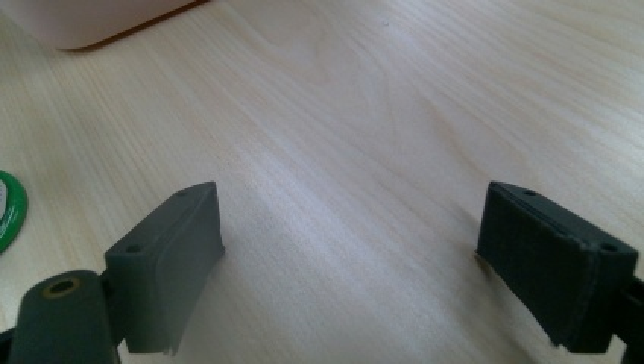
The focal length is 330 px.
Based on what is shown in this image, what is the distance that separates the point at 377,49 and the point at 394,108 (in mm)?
34

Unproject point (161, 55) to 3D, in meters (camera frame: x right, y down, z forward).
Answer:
(-0.070, -0.055, 0.144)

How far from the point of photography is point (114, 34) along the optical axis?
0.15 m

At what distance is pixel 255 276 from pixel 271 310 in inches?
0.42

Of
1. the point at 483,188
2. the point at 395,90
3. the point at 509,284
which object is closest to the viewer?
the point at 509,284

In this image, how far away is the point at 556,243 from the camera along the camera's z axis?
65 mm

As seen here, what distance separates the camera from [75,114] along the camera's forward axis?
12.9 centimetres

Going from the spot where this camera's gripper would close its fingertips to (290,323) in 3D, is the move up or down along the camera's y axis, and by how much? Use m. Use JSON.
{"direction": "down", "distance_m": 0.033}

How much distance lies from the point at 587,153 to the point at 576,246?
80 mm

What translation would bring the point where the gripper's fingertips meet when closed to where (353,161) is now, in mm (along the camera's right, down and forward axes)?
(2, -14, 6)

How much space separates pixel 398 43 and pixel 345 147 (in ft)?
0.20

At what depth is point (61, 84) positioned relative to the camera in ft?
0.45

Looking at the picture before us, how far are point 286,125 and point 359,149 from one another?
29 millimetres

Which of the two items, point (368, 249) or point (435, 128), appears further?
point (435, 128)

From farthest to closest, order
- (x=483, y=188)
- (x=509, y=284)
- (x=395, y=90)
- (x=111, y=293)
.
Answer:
(x=395, y=90) → (x=483, y=188) → (x=509, y=284) → (x=111, y=293)

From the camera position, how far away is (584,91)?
0.440 ft

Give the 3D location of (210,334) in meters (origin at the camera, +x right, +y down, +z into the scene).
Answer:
(-0.031, 0.042, 0.091)

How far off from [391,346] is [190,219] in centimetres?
6.3

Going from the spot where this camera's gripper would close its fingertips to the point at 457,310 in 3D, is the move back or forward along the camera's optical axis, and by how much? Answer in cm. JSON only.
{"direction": "back", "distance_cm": 1.8}

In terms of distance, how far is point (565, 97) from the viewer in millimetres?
133

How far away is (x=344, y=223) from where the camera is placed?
10.7cm

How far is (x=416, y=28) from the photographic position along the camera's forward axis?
0.502 ft

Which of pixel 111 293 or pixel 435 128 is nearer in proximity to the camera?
pixel 111 293

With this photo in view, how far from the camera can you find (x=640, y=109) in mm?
129

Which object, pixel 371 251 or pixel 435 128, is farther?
pixel 435 128

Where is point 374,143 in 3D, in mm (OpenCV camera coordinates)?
(20, -14, 122)

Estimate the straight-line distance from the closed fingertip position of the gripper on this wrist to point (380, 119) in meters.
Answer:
0.04
